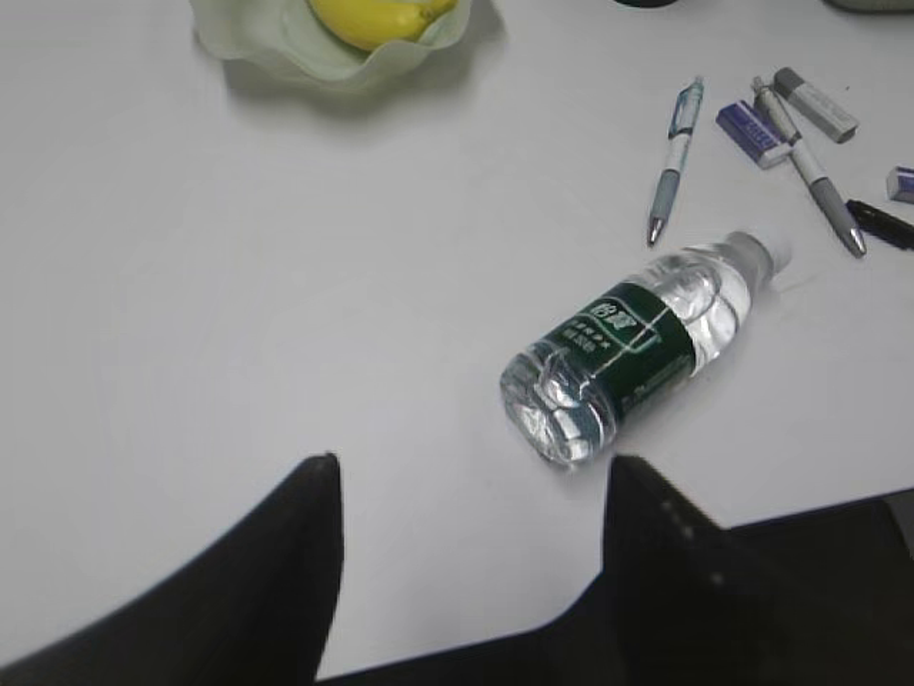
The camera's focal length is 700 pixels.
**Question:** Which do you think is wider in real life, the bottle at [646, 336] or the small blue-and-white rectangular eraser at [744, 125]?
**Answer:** the bottle

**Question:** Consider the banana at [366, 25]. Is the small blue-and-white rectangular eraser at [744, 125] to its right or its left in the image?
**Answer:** right

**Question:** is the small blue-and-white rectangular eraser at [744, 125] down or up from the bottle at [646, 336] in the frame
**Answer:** up

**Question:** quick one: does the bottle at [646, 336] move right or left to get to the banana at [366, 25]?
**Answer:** left

